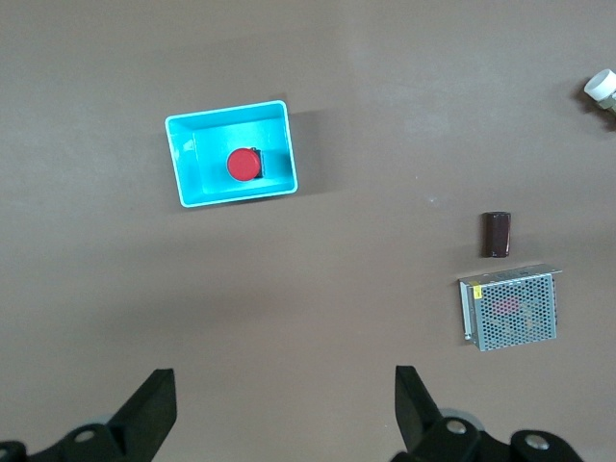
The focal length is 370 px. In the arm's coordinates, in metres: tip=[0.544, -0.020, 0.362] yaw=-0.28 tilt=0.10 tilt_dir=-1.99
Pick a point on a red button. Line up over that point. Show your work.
Red button: at (243, 163)
Spot straight below the gripper: (307, 228)
Offset right in the picture ~ -0.072 m
Offset up in the picture ~ 0.094 m
Picture right, in the arm's axes = (cos(yaw), sin(yaw)) = (cos(-0.28), sin(-0.28)) = (0.961, -0.276)
Picture up, in the arm's axes = (-sin(yaw), cos(yaw)) = (0.276, 0.961)
Move = offset right * picture right + offset up * picture up = -0.072 * (0.961, -0.276) + 0.094 * (0.276, 0.961) = (-0.043, 0.110) m
Target = tip + move = (0.544, -0.020) + (-0.043, 0.110) = (0.501, 0.090) m
Distance to move = sqrt((-0.043)**2 + 0.110**2) = 0.118 m
Lined up before the move (within 0.02 m)? 0.118 >= 0.02, so no
